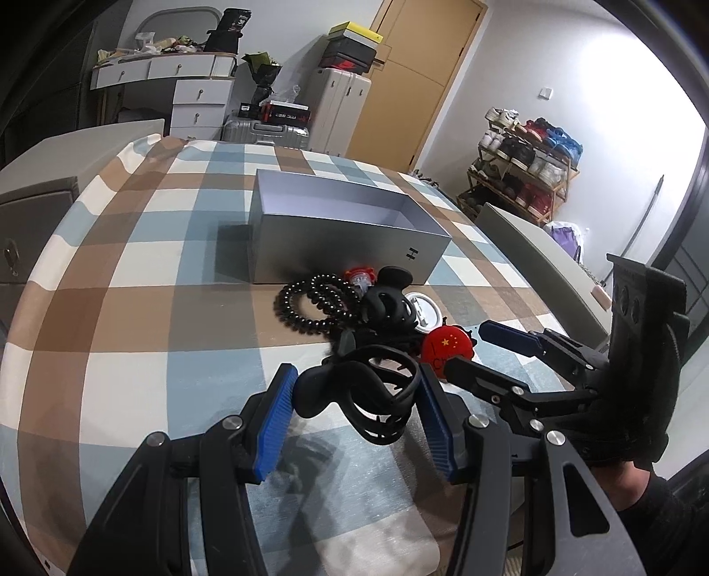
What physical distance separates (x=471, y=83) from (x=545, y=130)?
3.745 feet

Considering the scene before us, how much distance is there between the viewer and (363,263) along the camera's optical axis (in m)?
0.240

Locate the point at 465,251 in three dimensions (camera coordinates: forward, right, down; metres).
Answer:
(0.417, 0.181, -0.084)

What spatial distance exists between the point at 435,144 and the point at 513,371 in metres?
2.588

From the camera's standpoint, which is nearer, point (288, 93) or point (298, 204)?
point (298, 204)

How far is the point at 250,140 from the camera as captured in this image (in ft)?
3.836

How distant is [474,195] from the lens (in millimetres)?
1682

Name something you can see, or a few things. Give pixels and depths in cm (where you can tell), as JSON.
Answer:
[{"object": "red badge", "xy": [448, 348], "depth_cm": 20.4}, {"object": "checked tablecloth", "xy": [132, 275], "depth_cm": 17.0}, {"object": "black coil hair tie", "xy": [309, 305]}, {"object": "white round badge", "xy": [425, 310], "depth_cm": 23.6}, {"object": "open silver box", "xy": [346, 241], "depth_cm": 21.6}]

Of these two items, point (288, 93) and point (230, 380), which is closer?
point (230, 380)

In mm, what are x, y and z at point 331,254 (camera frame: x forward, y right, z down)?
(220, -20, -39)

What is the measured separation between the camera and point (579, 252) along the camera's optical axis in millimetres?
950

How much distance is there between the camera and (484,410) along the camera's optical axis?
0.194m

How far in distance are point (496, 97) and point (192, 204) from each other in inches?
93.85

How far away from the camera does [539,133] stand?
1094 millimetres

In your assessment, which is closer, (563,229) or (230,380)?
(230,380)

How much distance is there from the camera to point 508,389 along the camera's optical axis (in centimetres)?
13.0

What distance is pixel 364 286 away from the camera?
0.233 m

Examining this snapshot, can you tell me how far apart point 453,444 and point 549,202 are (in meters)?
1.684
